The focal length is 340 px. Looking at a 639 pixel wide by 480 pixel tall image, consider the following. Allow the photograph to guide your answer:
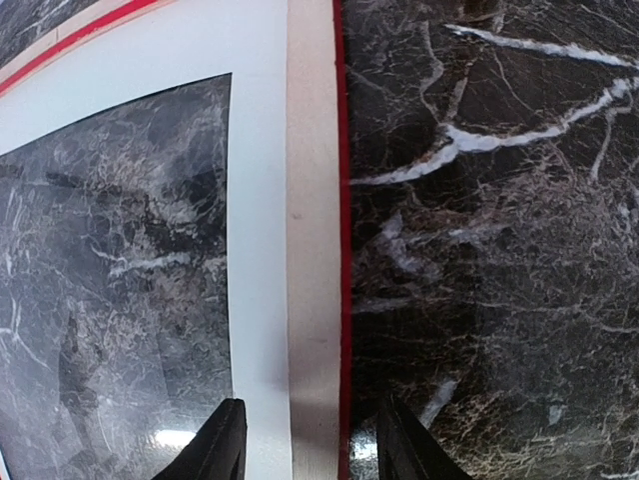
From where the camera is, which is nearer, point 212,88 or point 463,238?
point 463,238

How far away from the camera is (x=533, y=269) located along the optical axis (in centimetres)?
9.6

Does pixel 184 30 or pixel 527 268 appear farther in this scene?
pixel 184 30

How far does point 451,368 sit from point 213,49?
6.11 inches

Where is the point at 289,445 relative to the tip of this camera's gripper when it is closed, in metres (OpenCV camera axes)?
(-0.008, 0.026, 0.021)

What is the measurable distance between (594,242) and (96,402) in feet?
0.761

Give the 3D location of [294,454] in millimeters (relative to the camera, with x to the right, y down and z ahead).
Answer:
(-6, 82, 114)

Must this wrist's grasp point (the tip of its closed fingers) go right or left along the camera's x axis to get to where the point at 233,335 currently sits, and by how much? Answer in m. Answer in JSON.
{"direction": "left", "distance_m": 0.029}

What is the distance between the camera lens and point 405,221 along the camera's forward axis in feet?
0.353

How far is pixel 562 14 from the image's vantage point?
91 millimetres

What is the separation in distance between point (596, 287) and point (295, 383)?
4.46 inches

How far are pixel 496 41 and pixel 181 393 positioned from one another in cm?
18.7

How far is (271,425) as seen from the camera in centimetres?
11.7

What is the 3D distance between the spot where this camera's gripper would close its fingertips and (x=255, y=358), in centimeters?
3.4

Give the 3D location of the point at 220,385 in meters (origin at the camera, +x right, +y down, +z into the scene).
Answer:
(-0.035, 0.056, 0.122)

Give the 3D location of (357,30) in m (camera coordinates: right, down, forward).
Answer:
(0.018, -0.080, 0.113)

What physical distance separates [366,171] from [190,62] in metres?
0.093

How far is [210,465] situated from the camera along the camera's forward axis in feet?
0.197

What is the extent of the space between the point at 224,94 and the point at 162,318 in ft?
0.309

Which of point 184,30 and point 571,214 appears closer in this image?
point 571,214

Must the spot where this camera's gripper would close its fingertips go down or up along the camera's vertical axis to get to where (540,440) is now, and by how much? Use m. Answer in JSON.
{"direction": "down", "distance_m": 0.021}

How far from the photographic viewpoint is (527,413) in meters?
0.094

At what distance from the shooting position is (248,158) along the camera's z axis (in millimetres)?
122

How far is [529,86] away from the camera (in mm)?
97

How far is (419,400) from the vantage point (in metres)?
0.104
